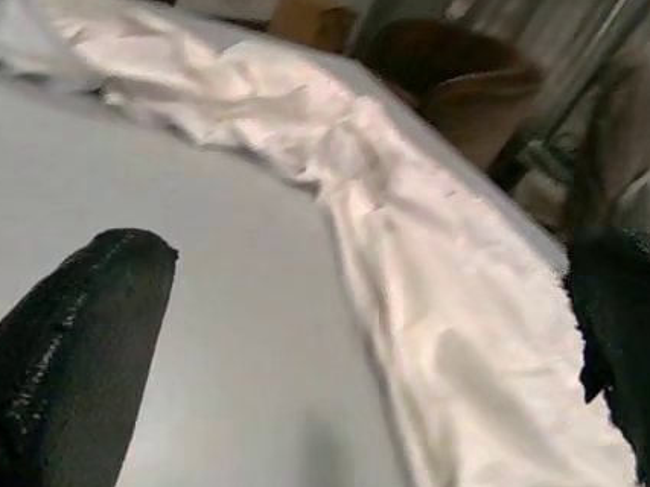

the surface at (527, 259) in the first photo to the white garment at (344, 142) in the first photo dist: 7.0 inches
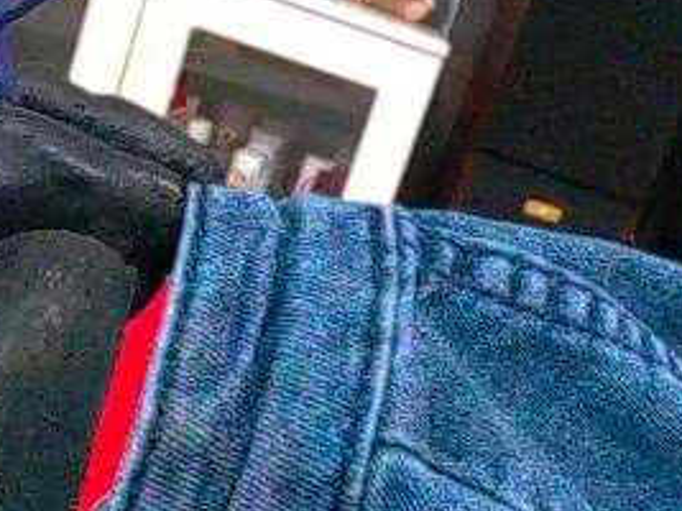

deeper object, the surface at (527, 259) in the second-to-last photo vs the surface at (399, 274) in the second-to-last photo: the surface at (527, 259) in the second-to-last photo
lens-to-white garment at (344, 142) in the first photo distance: 17.6 inches
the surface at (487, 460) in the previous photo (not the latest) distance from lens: 10.4 inches
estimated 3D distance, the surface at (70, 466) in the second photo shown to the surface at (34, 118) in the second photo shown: 3.5 inches
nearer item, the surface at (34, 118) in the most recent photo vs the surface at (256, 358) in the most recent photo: the surface at (256, 358) in the most recent photo
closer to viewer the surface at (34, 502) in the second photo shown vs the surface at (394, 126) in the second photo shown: the surface at (34, 502) in the second photo shown
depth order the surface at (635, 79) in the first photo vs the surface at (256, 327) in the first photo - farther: the surface at (635, 79) in the first photo
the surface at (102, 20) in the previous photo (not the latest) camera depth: 17.0 inches
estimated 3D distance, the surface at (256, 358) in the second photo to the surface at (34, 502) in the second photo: 2.3 inches
